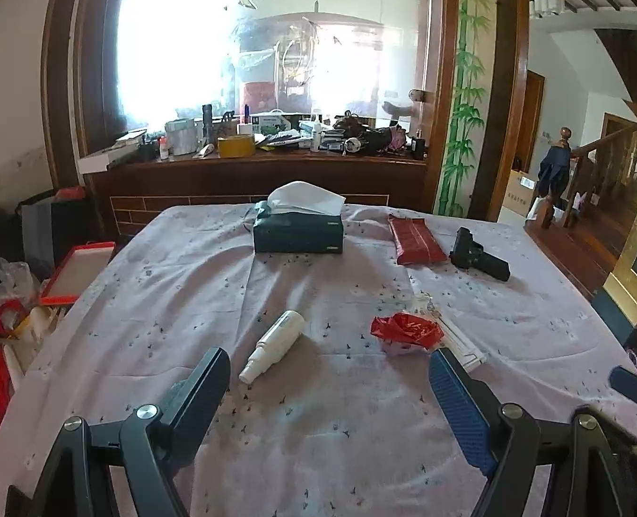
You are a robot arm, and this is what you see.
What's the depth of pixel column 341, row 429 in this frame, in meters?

0.226 metres

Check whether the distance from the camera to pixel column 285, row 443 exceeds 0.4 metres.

no

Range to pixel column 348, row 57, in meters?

0.918 metres

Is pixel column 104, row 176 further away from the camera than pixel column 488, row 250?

yes

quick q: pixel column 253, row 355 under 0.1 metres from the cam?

no

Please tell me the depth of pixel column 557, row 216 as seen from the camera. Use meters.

2.262 metres

